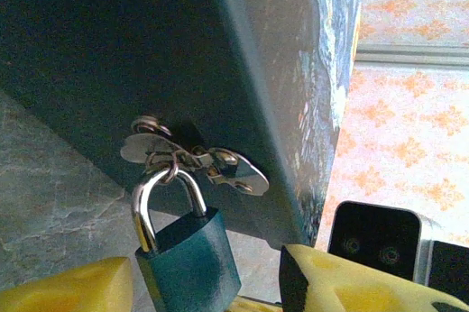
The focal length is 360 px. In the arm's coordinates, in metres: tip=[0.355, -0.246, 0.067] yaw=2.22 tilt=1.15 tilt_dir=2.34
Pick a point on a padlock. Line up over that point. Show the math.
Padlock: pixel (187, 272)
Where the gripper would land: (204, 264)
Gap right in the image ~ -0.007 m
Gap up in the image ~ 0.001 m
Image right, in the arm's axes = (cos(yaw), sin(yaw)) = (cos(2.22), sin(2.22)) = (-0.605, 0.797)
Image up, in the arm's axes = (-sin(yaw), cos(yaw)) = (-0.797, -0.605)
Move = gap right * image right + gap up * image up = -0.007 * (-0.605, 0.797) + 0.001 * (-0.797, -0.605) = (0.003, -0.006) m
Goal = tip + move = (0.355, -0.246) + (0.003, -0.006) = (0.358, -0.252) m
Distance to move = sqrt(0.003**2 + (-0.006)**2) = 0.007 m
Lined up before the move (within 0.02 m)? 0.007 < 0.02, so yes
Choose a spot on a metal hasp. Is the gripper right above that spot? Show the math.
Metal hasp: pixel (214, 164)
Where the gripper would land: (204, 264)
Gap right in the image ~ 0.003 m
Gap up in the image ~ 0.028 m
Image right, in the arm's axes = (cos(yaw), sin(yaw)) = (cos(2.22), sin(2.22)) = (-0.605, 0.797)
Image up, in the arm's axes = (-sin(yaw), cos(yaw)) = (-0.797, -0.605)
Move = gap right * image right + gap up * image up = 0.003 * (-0.605, 0.797) + 0.028 * (-0.797, -0.605) = (-0.024, -0.015) m
Goal = tip + move = (0.355, -0.246) + (-0.024, -0.015) = (0.331, -0.261) m
Distance to move = sqrt((-0.024)**2 + (-0.015)**2) = 0.028 m
Lined up (within 0.02 m)? 0.028 >= 0.02, so no
